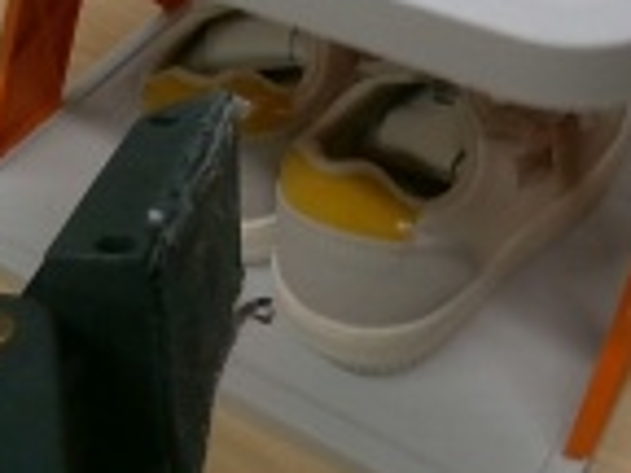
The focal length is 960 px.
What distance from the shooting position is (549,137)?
0.945ft

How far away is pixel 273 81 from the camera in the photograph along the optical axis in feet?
1.000

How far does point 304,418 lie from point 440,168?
0.083 meters

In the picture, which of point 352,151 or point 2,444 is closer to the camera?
point 2,444

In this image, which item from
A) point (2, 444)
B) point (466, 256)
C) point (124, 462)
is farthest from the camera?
point (466, 256)

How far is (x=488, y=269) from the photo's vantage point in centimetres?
28.6

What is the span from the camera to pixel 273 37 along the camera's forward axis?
0.314m

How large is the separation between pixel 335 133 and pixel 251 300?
6.8 cm

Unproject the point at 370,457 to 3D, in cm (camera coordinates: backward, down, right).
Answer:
(-27.5, 6.1, 1.6)

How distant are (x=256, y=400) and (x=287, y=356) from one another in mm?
17

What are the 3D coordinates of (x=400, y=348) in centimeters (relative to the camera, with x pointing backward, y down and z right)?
(-28.1, 3.2, 2.5)

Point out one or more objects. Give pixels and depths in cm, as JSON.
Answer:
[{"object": "sneakers", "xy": [387, 203], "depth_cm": 25.3}]

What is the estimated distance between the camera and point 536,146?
11.17 inches

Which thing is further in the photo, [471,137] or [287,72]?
[287,72]

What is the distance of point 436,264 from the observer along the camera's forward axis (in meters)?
0.263

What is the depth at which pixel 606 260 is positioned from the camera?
1.018 ft

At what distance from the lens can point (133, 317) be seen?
0.241 feet
